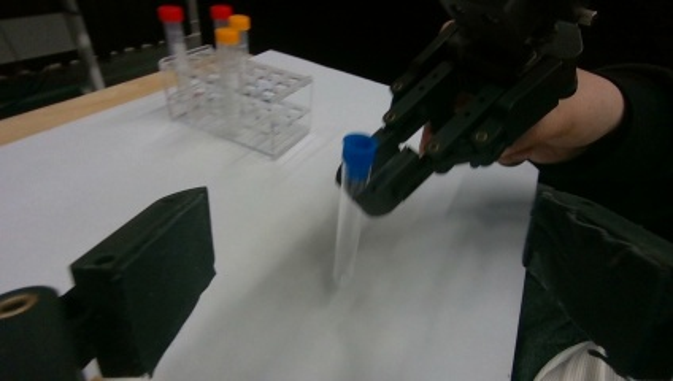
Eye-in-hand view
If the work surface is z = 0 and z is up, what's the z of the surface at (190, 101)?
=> It's 1.3 inches up.
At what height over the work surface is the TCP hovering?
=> The drop is 5.7 inches.
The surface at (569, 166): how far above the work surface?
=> It's 3.6 inches up.
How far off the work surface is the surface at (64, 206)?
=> Its height is 0.0 inches.
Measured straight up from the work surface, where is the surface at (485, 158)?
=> It's 5.3 inches up.
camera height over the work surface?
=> It's 8.7 inches up.
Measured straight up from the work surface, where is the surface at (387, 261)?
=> It's 0.0 inches up.
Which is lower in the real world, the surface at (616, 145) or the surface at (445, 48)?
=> It's the surface at (616, 145).
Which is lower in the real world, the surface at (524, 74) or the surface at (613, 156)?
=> The surface at (613, 156) is lower.
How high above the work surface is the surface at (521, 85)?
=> It's 6.6 inches up.
